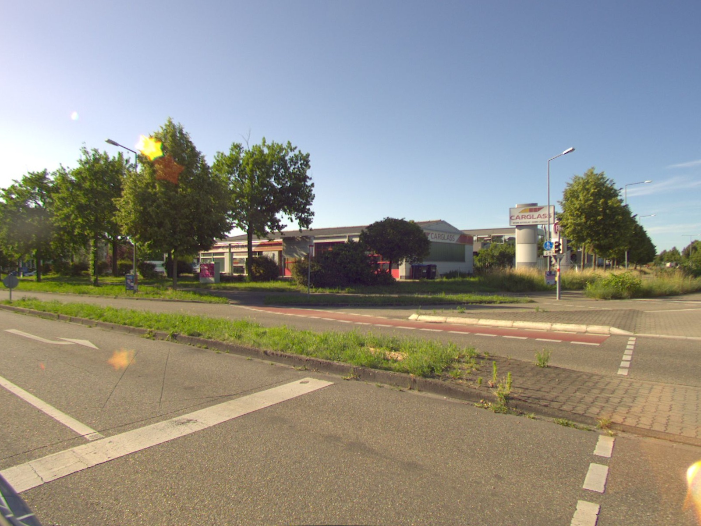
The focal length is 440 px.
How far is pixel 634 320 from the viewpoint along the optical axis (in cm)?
1306

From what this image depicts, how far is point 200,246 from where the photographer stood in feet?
85.1

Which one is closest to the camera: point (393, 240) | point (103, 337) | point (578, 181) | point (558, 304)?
point (103, 337)

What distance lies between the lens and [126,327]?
1063 centimetres

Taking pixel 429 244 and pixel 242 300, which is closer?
pixel 242 300

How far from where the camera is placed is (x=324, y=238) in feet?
142

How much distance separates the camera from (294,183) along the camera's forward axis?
31920 mm

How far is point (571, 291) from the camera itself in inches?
1115

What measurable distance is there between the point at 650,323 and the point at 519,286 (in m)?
14.5

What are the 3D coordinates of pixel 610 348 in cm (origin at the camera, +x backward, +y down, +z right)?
(-870, 162, 507)

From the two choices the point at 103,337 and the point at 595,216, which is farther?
the point at 595,216

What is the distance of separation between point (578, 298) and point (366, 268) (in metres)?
12.1

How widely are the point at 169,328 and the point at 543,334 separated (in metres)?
8.93

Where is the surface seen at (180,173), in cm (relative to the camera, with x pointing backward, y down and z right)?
(-2326, -469, -917)

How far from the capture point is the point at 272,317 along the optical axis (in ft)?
49.7

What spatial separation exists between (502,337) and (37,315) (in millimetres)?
15030

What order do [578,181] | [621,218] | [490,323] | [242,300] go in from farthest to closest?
[578,181]
[621,218]
[242,300]
[490,323]

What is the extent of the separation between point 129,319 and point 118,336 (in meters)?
2.10

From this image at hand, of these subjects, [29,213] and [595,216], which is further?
[29,213]

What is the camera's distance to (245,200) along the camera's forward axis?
28928 millimetres

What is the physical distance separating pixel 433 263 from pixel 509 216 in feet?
29.4

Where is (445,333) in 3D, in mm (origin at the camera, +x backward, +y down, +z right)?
(-10780, 1685, 2313)

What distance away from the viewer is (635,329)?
1128cm
